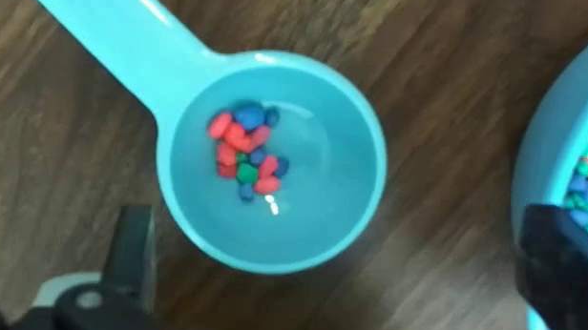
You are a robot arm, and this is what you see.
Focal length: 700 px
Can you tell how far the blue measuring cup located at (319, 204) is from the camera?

roughly 21.8 cm

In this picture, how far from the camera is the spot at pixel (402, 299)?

roughly 25.6 cm

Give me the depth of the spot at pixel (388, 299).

roughly 25.5 cm

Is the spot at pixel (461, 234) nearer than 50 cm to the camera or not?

yes

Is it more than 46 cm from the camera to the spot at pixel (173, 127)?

no

